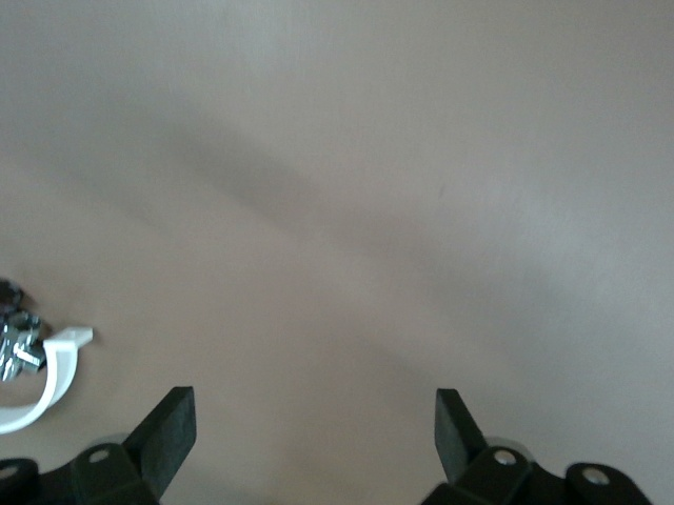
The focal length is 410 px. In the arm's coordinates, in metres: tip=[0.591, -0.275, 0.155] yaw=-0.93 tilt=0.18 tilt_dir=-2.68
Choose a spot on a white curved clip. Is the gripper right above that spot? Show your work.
White curved clip: pixel (61, 347)
Going straight down, the gripper lands at: (333, 283)
Gap right in the image ≈ -0.214 m
Gap up in the image ≈ -0.046 m
Image right, in the arm's axes = (cos(yaw), sin(yaw)) = (cos(-0.93), sin(-0.93)) = (0.598, -0.802)
Image up, in the arm's axes = (-sin(yaw), cos(yaw)) = (0.802, 0.598)
Move = gap right × image right + gap up × image up = -0.214 × (0.598, -0.802) + (-0.046) × (0.802, 0.598) = (-0.165, 0.144) m
Target = tip + move = (0.591, -0.275) + (-0.165, 0.144) = (0.426, -0.131) m
Distance to move = √((-0.165)² + 0.144²) = 0.219 m
Lined up (within 0.02 m)? 0.219 ≥ 0.02, so no
